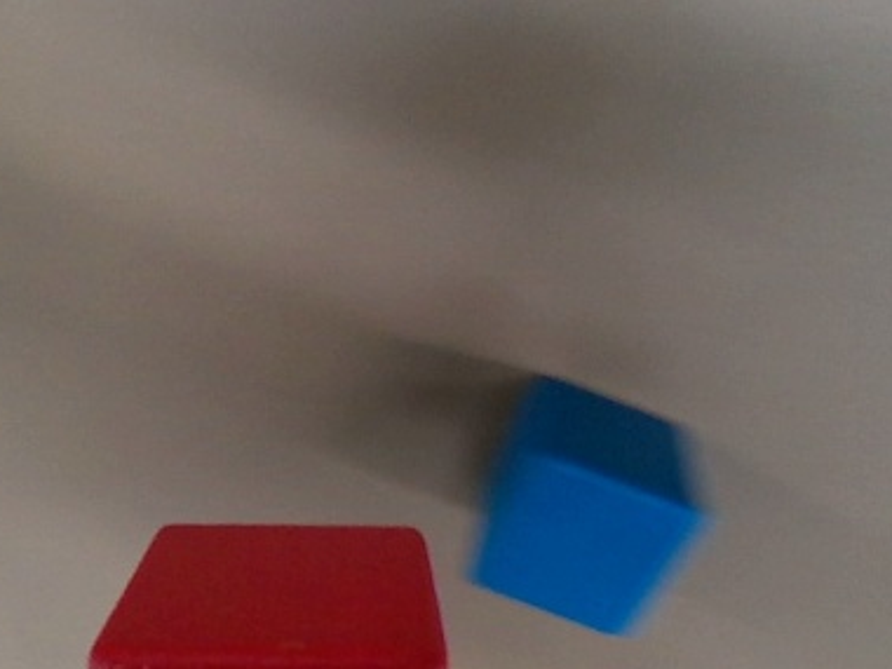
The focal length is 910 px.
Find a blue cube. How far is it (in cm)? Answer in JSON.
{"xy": [592, 512], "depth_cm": 24.4}
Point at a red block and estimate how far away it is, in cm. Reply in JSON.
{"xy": [271, 658], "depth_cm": 12.5}
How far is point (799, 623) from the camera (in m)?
0.303
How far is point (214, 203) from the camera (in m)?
0.272
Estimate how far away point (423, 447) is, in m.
0.299
